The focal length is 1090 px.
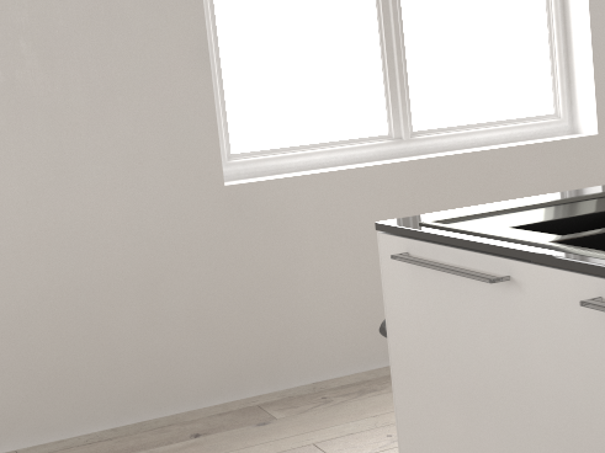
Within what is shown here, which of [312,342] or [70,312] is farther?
[312,342]

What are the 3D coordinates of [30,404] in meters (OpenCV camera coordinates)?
(-0.96, 0.63, 3.96)

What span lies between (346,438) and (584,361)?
2.09 m

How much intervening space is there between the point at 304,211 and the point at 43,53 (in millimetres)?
1142

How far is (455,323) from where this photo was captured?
1979 millimetres

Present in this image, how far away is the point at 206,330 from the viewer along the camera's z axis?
4.18 m

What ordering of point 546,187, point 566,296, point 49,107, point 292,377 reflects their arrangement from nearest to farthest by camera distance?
point 566,296 → point 49,107 → point 292,377 → point 546,187

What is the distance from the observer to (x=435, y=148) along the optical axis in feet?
15.4

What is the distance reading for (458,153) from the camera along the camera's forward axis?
178 inches

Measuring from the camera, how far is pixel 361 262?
4397mm

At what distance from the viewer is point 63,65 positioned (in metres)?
3.90

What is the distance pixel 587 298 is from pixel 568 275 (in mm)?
52

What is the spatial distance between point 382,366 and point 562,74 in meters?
1.57

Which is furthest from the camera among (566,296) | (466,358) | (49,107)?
(49,107)

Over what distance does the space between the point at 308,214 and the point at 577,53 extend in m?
1.51

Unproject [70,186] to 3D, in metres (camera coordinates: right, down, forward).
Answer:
(-0.82, -0.14, 3.95)

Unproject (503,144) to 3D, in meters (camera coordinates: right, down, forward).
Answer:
(0.89, -0.36, 4.74)

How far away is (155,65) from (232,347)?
3.63ft

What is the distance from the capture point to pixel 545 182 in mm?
4694

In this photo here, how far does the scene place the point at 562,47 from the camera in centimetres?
486

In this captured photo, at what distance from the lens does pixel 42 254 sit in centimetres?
393

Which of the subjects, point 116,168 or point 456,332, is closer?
point 456,332

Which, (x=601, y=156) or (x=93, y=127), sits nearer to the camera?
(x=93, y=127)
